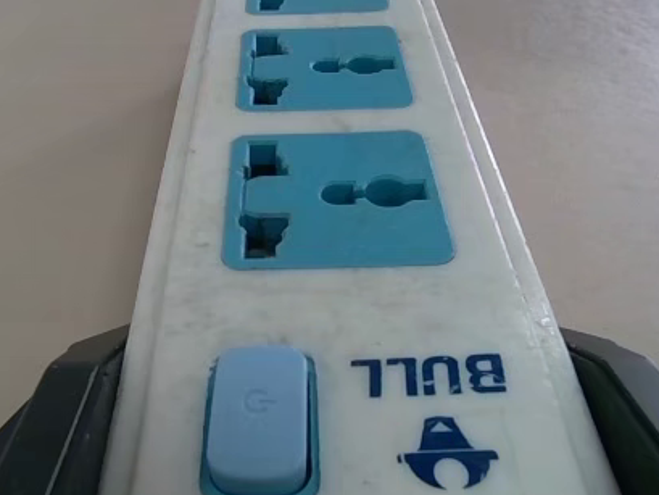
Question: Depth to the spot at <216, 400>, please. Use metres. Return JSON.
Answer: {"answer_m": 0.068}

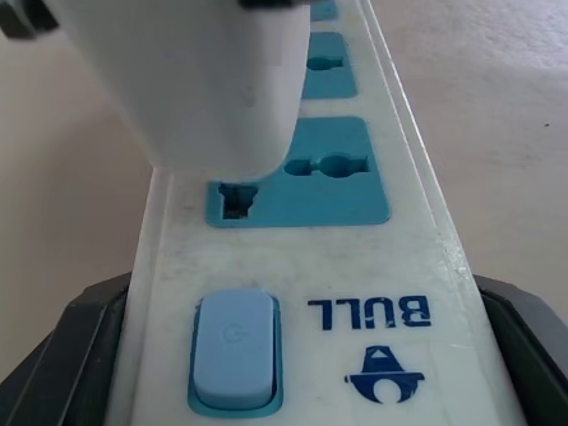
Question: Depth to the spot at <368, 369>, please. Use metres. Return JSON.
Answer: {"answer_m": 0.069}

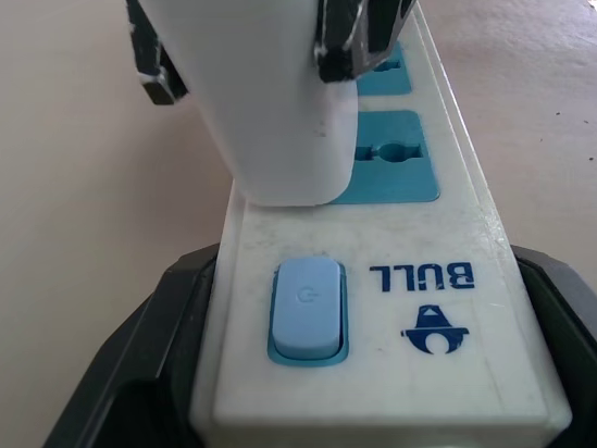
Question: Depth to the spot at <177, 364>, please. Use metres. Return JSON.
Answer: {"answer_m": 0.065}

